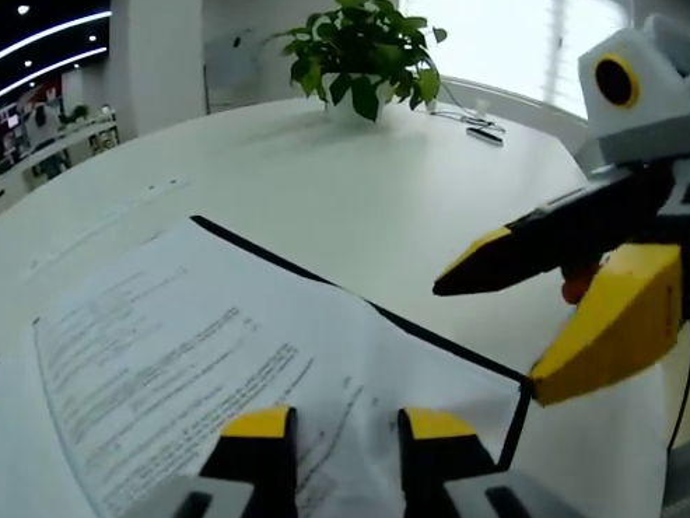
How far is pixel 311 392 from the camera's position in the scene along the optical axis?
0.126m

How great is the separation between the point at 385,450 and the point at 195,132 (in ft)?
2.578

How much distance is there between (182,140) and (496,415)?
734mm

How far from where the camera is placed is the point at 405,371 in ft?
0.444

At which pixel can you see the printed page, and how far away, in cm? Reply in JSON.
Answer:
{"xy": [172, 345], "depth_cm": 14.1}

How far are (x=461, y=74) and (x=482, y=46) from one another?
11.56 inches

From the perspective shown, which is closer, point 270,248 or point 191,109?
point 270,248

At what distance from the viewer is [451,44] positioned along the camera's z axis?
64.17 inches

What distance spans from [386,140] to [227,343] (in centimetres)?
50.1

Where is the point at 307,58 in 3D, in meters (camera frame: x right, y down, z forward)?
(-0.084, -0.455, 0.551)

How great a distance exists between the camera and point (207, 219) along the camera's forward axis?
0.271 meters

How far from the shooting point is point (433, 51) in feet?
5.666

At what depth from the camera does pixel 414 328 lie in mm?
172

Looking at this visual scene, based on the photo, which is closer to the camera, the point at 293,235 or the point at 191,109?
the point at 293,235

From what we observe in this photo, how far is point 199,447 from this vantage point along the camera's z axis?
0.321ft

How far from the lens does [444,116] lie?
3.069 feet

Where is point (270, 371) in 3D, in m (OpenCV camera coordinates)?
(-0.036, 0.055, 0.134)

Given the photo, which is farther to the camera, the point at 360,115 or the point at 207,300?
the point at 360,115
